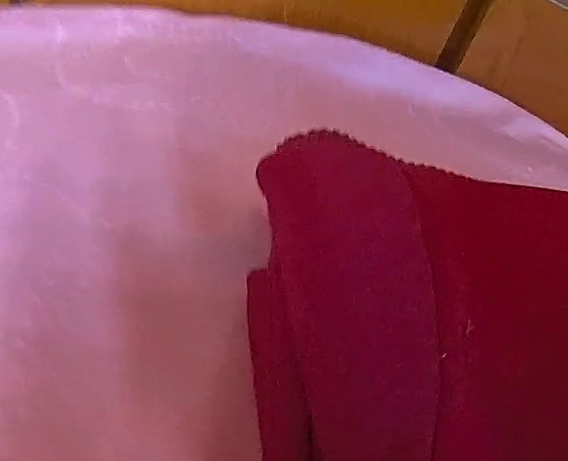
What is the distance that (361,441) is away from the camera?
0.380 feet

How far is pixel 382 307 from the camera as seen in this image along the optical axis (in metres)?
0.14

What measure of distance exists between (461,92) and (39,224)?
0.35 metres

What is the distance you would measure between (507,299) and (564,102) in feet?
1.34

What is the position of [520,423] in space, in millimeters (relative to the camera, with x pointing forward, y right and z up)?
(121, 60, -48)

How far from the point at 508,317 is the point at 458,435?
0.159 ft

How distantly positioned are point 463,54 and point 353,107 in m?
0.17

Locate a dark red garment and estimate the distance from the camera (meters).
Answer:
(458,353), 0.134 meters

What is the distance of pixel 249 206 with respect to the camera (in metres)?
0.23

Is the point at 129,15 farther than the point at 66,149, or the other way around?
the point at 129,15

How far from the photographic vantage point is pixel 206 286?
19.2 cm

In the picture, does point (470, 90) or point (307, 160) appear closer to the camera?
point (307, 160)

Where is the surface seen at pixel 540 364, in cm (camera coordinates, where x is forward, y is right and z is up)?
(13.7, 7.3, -3.6)

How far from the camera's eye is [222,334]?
0.18 meters

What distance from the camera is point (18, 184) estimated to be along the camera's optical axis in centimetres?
21.3

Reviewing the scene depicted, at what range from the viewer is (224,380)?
16.2cm

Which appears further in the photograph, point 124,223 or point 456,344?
point 124,223

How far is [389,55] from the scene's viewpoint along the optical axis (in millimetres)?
422
